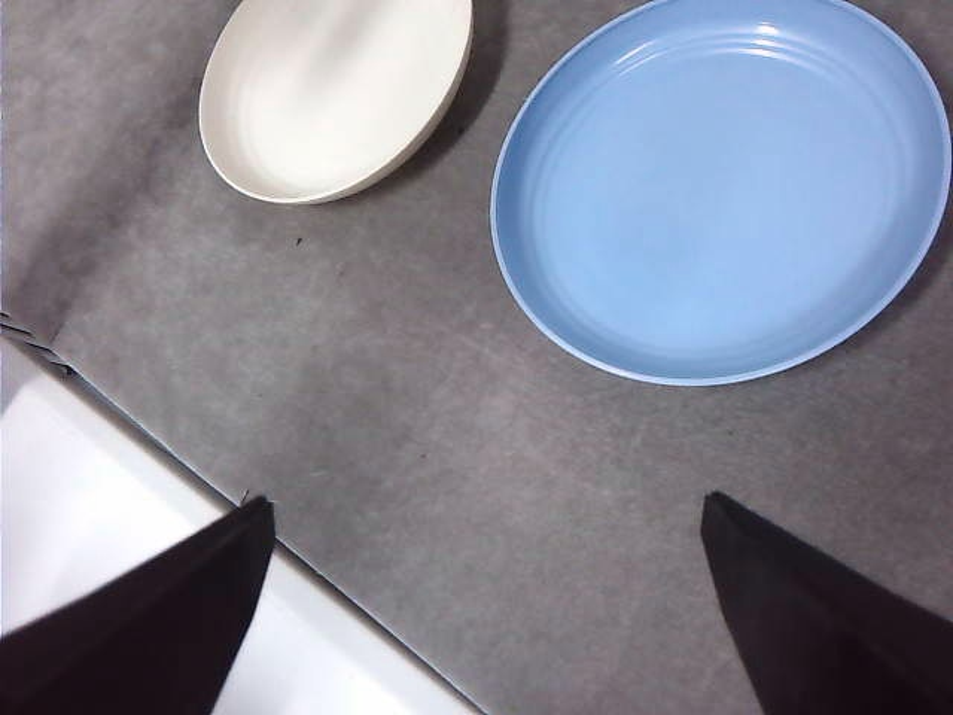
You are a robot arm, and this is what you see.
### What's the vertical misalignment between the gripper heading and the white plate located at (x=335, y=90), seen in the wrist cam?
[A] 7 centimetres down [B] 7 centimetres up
[B]

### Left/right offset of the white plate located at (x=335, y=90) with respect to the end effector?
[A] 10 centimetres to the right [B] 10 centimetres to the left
[B]

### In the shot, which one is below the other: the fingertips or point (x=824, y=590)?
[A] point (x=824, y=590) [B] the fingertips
[A]

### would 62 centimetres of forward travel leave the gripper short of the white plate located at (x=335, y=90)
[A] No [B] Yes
[A]

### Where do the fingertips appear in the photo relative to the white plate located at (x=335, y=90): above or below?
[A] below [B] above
[A]

